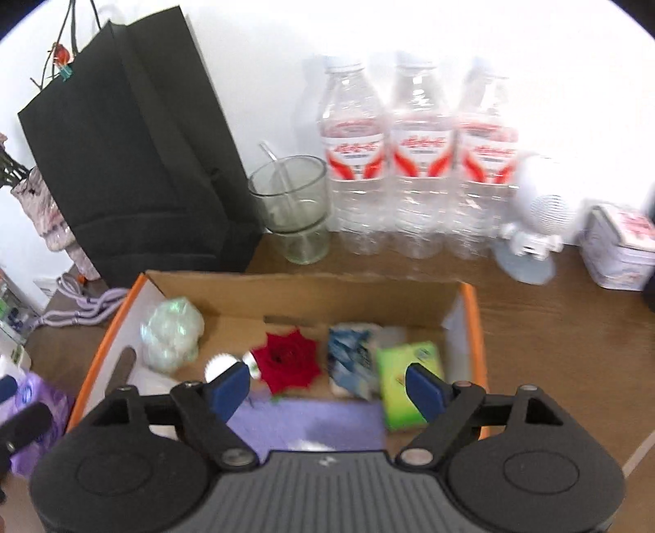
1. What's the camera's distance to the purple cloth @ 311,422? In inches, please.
9.2 in
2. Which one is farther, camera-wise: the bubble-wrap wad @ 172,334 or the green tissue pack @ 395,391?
The bubble-wrap wad
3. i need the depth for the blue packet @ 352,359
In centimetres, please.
24.9 cm
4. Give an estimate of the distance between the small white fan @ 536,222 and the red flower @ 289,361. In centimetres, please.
27.1 cm
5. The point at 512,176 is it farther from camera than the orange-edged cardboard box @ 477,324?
Yes
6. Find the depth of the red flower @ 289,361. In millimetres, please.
248 mm
